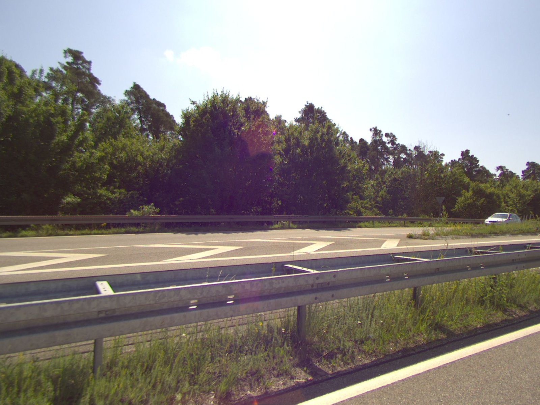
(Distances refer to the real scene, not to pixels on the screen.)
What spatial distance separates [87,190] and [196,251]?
11218 millimetres

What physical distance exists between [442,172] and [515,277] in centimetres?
5355

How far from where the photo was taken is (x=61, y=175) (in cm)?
1598

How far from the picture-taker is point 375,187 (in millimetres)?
57644

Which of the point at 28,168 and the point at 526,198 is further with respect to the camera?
the point at 526,198

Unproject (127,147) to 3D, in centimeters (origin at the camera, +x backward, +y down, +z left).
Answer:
(-2178, -345, 938)

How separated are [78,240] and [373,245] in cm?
981

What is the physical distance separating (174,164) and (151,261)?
14.0 meters

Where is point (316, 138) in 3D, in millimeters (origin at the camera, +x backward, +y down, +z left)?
(-24428, -4487, -3396)

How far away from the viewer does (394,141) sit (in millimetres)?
76356

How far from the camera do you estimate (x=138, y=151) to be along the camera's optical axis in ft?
71.2

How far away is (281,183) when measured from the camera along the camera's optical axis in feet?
86.5

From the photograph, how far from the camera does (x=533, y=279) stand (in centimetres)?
589

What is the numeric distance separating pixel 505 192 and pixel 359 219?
4097 cm

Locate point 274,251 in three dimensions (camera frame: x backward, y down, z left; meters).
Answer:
(-9.54, 1.36, -0.13)

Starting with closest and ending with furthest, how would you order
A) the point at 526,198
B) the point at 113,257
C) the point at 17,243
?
the point at 113,257
the point at 17,243
the point at 526,198

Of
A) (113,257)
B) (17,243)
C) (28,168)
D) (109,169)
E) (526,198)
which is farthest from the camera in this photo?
(526,198)

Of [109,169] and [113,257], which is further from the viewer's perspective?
[109,169]

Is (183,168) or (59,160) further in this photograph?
(183,168)

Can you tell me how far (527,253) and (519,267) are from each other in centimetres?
34

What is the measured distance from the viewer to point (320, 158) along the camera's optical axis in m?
24.9

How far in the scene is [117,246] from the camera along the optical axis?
9.49 meters

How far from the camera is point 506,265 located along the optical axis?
5.23 metres
